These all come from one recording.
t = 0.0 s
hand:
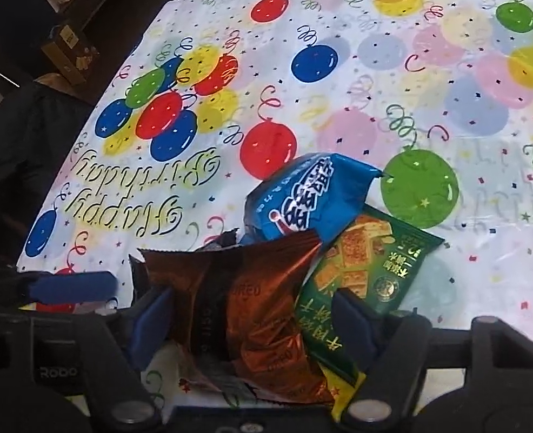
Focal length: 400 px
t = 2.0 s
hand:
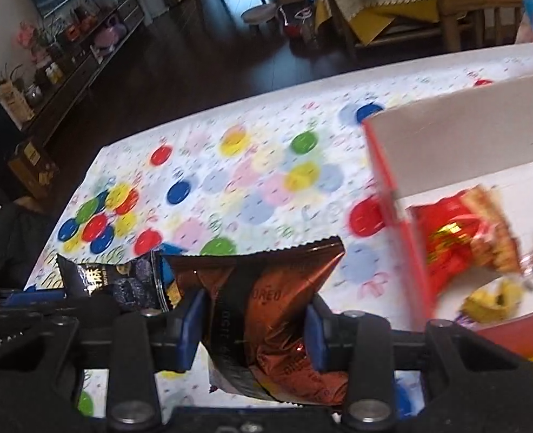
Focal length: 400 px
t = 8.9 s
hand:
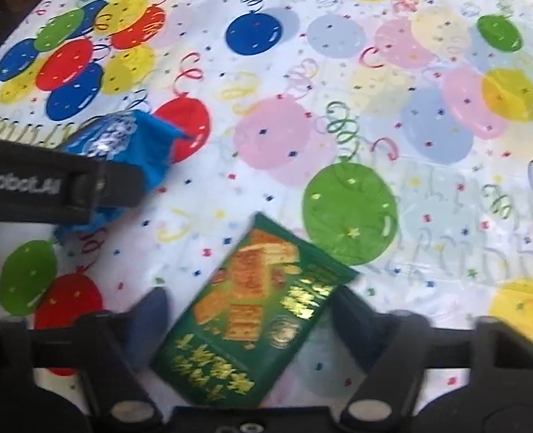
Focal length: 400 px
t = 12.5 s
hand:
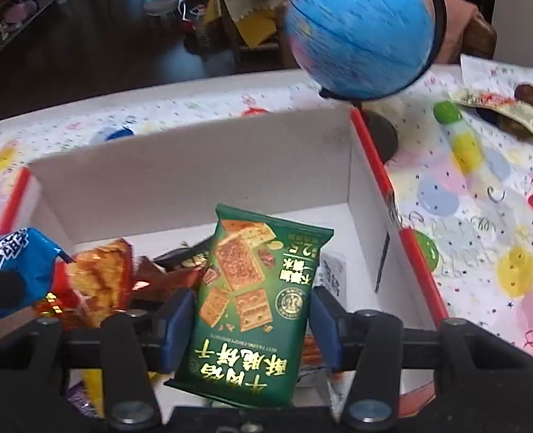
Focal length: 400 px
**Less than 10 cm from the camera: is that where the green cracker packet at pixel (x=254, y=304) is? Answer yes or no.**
no

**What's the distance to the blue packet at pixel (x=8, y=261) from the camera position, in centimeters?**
17.1 cm.

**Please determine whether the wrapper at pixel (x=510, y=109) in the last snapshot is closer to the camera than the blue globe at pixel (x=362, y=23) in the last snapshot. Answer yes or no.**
no

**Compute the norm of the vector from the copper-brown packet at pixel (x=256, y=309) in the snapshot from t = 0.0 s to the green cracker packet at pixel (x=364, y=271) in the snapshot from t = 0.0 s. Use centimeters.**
~8.5 cm

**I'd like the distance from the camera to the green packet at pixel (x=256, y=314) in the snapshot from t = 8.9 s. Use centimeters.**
Approximately 15.9 cm.

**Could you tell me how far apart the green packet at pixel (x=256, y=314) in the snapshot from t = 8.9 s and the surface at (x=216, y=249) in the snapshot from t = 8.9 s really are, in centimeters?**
4.0 cm

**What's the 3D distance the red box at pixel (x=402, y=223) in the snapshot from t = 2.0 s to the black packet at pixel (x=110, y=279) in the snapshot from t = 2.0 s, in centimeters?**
Roughly 18.9 cm in a straight line.

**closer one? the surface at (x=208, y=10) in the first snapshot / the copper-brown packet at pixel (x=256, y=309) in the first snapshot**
The copper-brown packet at pixel (x=256, y=309) in the first snapshot sits closer.

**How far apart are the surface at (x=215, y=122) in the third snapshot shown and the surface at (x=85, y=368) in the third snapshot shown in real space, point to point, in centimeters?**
Close to 17.0 cm.

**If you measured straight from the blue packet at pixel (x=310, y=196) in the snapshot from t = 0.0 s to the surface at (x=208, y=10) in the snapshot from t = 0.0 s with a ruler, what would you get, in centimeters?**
About 32.2 cm, straight-line.

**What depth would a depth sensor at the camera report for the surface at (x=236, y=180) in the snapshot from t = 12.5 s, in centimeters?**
Its depth is about 34.9 cm.

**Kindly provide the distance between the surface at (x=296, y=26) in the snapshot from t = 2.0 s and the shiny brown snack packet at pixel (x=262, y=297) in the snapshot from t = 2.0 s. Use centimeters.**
That's roughly 260.9 cm.

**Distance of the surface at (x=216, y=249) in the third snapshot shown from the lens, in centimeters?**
Depth: 18.5 cm.

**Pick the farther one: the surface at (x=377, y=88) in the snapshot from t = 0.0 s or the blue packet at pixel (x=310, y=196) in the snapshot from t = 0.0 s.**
The surface at (x=377, y=88) in the snapshot from t = 0.0 s is farther.

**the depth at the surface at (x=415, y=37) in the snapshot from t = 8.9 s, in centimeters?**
The surface at (x=415, y=37) in the snapshot from t = 8.9 s sits about 23.9 cm away.

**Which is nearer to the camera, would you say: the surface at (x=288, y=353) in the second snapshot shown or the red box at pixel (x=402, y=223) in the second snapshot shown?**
The surface at (x=288, y=353) in the second snapshot shown, it seems.

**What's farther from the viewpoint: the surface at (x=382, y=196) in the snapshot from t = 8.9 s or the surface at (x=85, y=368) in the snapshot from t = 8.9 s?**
The surface at (x=382, y=196) in the snapshot from t = 8.9 s.

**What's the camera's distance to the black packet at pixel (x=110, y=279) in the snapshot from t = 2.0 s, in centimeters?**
I'd say 22.0 cm.

